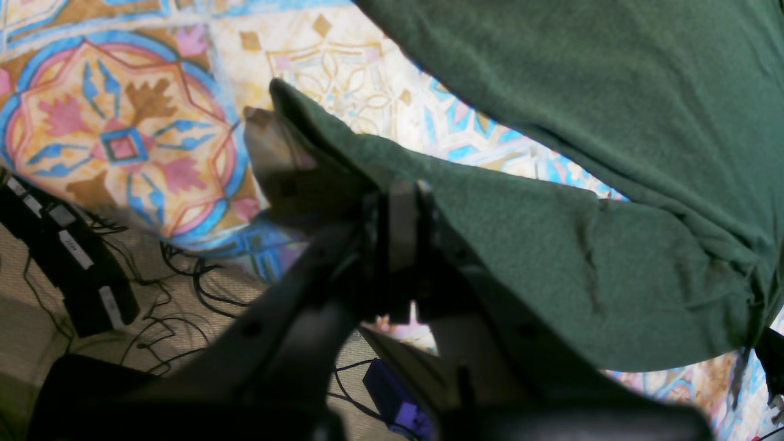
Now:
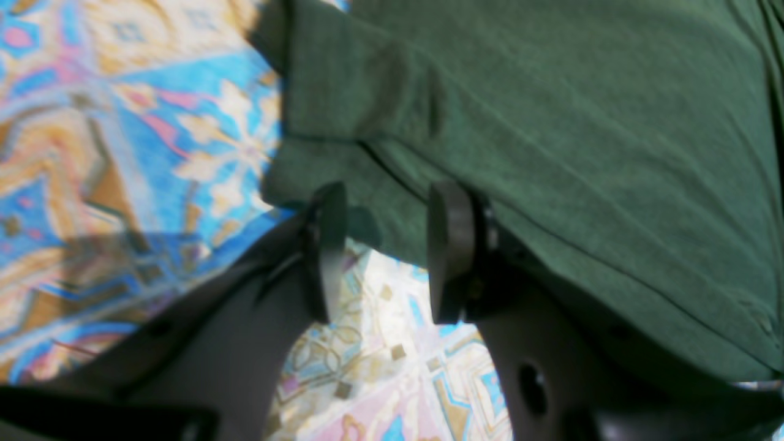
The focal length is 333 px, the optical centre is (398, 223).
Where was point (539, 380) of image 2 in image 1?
on the gripper
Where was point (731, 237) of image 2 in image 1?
[713, 152]
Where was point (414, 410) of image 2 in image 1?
hidden
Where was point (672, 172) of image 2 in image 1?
[674, 72]
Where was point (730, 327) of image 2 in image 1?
[699, 232]
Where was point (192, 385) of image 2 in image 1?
on the gripper
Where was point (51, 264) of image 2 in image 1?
out of view
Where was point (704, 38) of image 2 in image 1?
out of view
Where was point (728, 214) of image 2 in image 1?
[715, 130]
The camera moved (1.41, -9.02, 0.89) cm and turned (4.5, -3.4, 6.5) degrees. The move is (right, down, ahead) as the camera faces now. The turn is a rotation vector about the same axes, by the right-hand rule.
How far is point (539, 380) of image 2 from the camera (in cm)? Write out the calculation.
In image 1: it moves with the camera, so can't triangulate
Depth by eye: about 7.2 cm
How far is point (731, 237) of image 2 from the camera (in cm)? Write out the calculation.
In image 1: (713, 152)
Lens distortion: small
Without the rotation = (713, 152) rotated by (-4.5, 3.4, -6.5) degrees = (737, 138)
Shift in y = 138 - 237 = -99 px
Pixels from centre = 138 - 223 = -85 px
Depth = (focal length * move down - pixels from centre * move ahead) / shift = (333 * (-9.02) - (-85) * 0.89) / (-99) = (-3003.66 - (-75.65)) / (-99) = -2928.01 / (-99) = 29.6 cm
